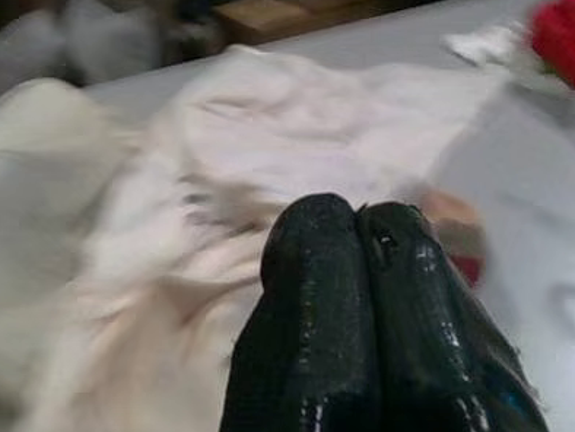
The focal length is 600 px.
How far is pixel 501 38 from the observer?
23.15 inches

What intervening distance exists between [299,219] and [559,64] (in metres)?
0.45

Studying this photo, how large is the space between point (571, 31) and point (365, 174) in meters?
0.27

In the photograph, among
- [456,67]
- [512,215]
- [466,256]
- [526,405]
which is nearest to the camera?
[526,405]

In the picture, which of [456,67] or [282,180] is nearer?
[282,180]

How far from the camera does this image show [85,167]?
329 millimetres

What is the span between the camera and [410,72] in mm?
544

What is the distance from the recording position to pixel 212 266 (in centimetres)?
23.7

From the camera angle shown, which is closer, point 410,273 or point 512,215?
point 410,273

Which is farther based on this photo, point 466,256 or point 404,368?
point 466,256

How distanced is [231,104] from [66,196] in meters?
0.19

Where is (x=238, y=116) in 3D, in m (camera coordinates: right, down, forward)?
(-0.037, -0.077, 0.455)

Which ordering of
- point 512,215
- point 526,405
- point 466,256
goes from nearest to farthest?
1. point 526,405
2. point 466,256
3. point 512,215

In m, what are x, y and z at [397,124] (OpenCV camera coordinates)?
(0.087, -0.071, 0.460)

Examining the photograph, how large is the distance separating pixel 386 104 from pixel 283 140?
118mm

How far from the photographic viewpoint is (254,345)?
66 mm

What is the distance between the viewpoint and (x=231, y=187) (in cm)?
28.3

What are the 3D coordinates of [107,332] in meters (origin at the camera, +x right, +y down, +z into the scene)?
(-0.060, 0.039, 0.202)

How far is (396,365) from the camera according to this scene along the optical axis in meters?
0.06

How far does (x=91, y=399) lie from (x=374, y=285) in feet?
0.48

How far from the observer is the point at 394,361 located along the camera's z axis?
0.06 m

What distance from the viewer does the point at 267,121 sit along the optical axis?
0.46m

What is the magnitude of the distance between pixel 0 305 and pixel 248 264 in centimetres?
10.1
